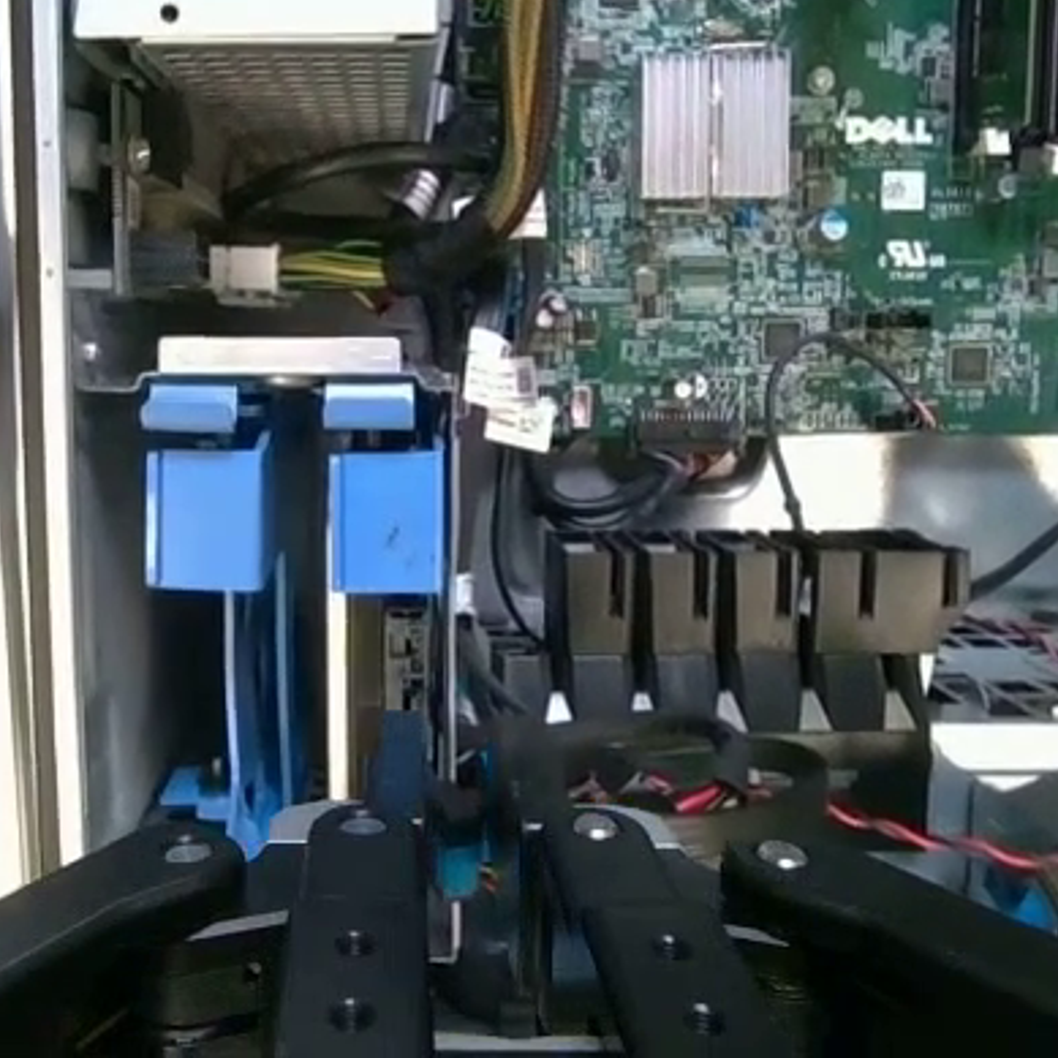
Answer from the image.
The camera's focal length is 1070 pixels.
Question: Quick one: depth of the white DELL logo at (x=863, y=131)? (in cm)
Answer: around 32 cm

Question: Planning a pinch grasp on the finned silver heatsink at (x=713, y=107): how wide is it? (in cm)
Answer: around 4 cm

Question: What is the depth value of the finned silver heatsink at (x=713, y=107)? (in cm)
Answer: around 32 cm

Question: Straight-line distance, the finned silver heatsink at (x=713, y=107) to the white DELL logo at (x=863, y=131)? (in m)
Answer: around 0.05 m

